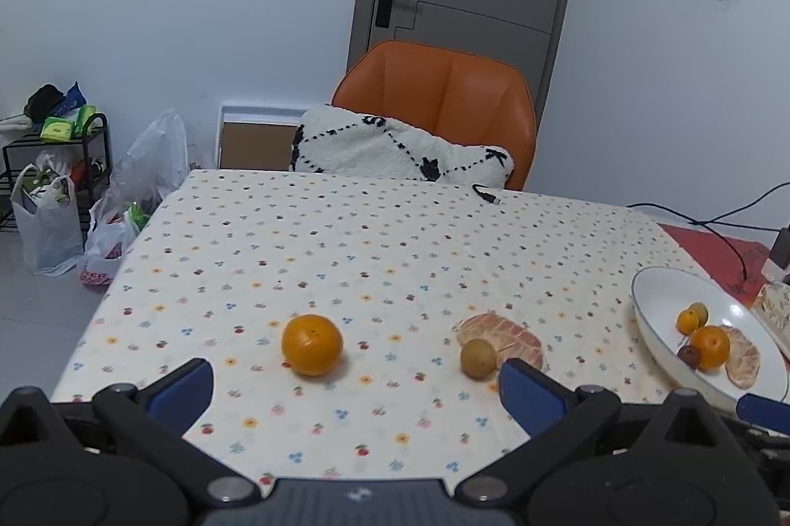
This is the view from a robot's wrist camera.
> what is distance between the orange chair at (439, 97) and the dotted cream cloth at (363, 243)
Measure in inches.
About 27.0 in.
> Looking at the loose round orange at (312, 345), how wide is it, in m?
I'd put it at 0.038 m.
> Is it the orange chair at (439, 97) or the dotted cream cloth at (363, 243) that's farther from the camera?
The orange chair is the more distant one.
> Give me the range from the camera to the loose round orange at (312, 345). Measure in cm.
The camera is 25.5 cm from the loose round orange at (312, 345).
